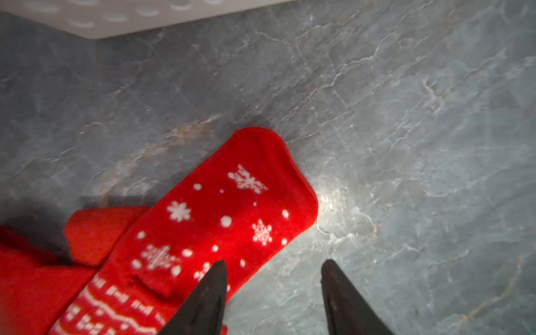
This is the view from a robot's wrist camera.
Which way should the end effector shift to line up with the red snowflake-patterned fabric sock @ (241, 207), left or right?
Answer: left
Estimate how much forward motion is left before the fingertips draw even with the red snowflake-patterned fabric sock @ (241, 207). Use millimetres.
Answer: 29mm
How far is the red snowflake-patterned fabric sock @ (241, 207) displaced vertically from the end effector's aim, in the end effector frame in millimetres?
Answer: up: 15mm
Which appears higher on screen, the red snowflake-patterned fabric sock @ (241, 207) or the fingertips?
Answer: the red snowflake-patterned fabric sock @ (241, 207)
